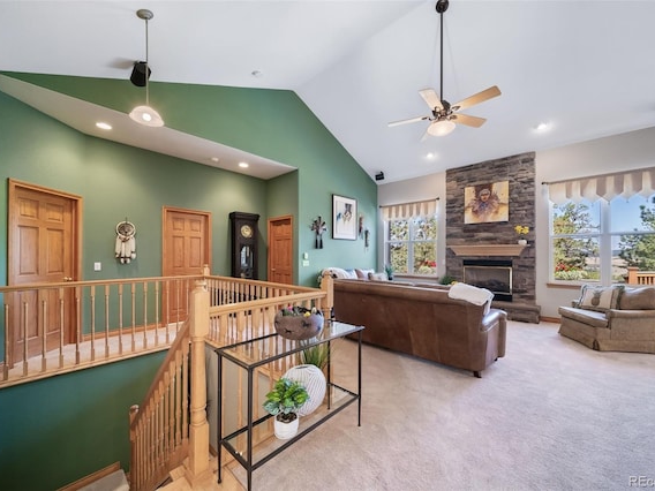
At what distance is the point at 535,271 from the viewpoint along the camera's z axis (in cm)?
529

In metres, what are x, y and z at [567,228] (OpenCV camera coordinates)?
(4.58, -0.32, 5.14)

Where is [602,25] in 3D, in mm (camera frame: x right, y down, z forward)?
(3315, -2645, 3238)

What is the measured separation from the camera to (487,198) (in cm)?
585

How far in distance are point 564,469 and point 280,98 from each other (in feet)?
19.3

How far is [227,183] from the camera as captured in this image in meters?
5.59

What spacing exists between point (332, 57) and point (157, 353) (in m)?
4.75

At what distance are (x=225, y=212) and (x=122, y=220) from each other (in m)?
1.68

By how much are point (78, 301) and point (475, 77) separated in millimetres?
6074

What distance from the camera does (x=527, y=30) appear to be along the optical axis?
3.48 meters

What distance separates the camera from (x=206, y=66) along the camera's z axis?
3468 millimetres

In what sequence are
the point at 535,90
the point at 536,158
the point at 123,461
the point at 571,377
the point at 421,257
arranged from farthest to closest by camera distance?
the point at 421,257 > the point at 536,158 > the point at 535,90 > the point at 123,461 > the point at 571,377

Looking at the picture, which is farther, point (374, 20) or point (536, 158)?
point (536, 158)

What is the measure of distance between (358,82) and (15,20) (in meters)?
4.11

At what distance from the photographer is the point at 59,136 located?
11.9 ft

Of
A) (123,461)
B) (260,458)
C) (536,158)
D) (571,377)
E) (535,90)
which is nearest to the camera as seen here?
(260,458)

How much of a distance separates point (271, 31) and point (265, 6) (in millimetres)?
393

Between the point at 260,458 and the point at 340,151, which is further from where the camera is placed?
the point at 340,151

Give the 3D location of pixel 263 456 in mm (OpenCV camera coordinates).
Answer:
(-383, 1274, 1676)

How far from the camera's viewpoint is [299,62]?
13.0 ft

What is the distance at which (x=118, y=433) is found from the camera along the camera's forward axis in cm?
337

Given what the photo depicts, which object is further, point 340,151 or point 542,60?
point 340,151

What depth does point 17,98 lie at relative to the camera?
315 cm
